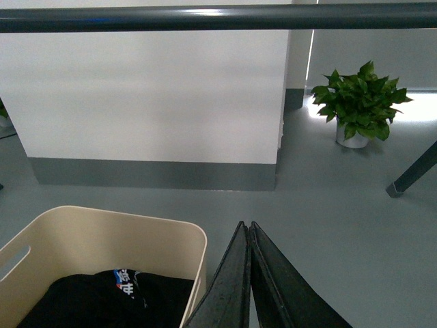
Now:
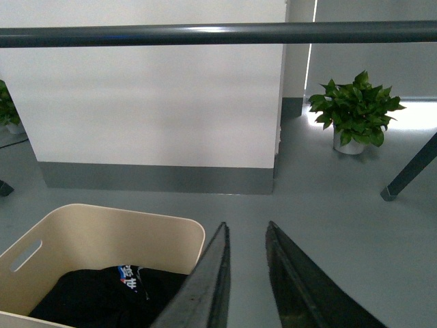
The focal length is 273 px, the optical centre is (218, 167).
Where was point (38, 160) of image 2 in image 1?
[28, 155]
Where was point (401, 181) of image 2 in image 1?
[409, 177]
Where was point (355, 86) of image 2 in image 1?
[360, 77]
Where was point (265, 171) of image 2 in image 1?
[268, 166]
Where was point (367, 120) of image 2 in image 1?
[372, 113]
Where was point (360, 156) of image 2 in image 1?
[365, 150]
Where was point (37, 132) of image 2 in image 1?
[26, 127]
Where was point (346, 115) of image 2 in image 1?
[351, 108]
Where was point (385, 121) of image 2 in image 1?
[391, 114]
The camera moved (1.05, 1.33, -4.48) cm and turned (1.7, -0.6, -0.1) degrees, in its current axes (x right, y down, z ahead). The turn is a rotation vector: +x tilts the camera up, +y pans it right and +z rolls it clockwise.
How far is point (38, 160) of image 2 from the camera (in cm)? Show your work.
Match in image 1: (28, 155)
Lens distortion: small
Corrected for the turn = (28, 155) rotated by (-1.7, 0.6, 0.1) degrees = (32, 163)
Parallax in x = 32 − 38 = -6 px, too small to triangulate
Depth ≈ 102.6 cm
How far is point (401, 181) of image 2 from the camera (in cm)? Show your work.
Match in image 1: (409, 177)
Lens distortion: small
Corrected for the turn = (409, 177) rotated by (-1.7, 0.6, 0.1) degrees = (414, 186)
Parallax in x = 414 − 401 = 13 px
Pixels from centre = 414 − 218 = 196 px
Depth = (focal length × move right − pixels from centre × move ahead) / parallax = (273 × 1.05 − 196 × (-4.48)) / 13 = (286.65 − (-878.08)) / 13 = 1164.73 / 13 = 89.6 cm
